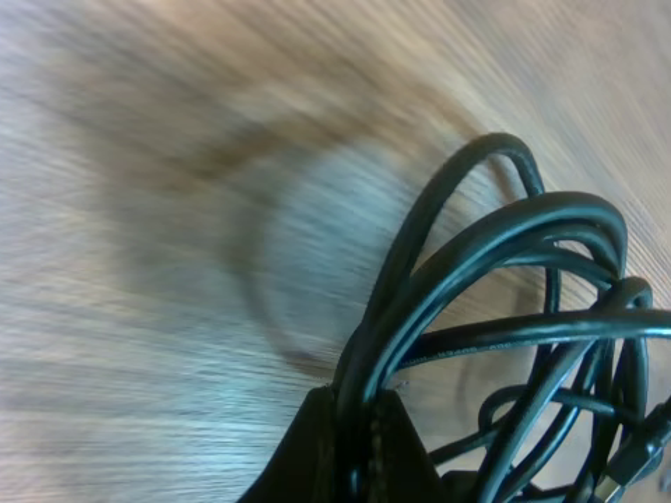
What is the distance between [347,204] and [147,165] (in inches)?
2.04

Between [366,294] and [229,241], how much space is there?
50 millimetres

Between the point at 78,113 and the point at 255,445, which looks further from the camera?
the point at 255,445

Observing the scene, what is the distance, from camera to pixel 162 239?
0.342ft

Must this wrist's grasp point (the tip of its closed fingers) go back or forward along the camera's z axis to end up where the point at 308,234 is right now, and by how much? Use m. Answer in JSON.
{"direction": "forward", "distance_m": 0.028}

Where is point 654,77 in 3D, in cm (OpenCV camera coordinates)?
(12.7, -6.9, 17.3)

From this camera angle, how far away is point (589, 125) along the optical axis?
164mm

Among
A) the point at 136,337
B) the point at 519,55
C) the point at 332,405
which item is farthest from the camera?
the point at 519,55

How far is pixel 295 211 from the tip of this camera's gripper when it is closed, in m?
0.052

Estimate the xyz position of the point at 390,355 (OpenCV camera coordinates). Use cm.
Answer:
(1.1, 2.0, 8.5)

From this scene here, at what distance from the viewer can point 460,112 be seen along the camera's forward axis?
0.131 metres

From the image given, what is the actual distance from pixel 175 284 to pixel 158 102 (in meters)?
0.042

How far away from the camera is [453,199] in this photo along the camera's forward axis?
144 millimetres

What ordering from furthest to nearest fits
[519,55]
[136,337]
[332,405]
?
[519,55], [136,337], [332,405]

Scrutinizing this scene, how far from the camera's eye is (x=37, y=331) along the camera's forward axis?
0.326 ft

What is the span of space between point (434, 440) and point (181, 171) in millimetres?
167

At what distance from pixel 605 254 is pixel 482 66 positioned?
63 millimetres

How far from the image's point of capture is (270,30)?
0.096 meters

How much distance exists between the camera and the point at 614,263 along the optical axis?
0.124m

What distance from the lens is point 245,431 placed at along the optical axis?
5.63 inches

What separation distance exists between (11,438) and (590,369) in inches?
6.25

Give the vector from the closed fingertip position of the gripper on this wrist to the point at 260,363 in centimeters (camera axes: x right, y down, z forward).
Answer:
(-2.5, -0.1, 3.9)

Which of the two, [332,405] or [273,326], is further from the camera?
[273,326]

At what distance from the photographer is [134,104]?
0.090m

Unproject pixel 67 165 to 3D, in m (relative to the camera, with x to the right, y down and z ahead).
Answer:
(-0.051, -0.017, 0.089)

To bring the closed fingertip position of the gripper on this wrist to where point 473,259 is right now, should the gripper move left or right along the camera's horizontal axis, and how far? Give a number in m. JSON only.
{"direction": "right", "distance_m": 0.025}
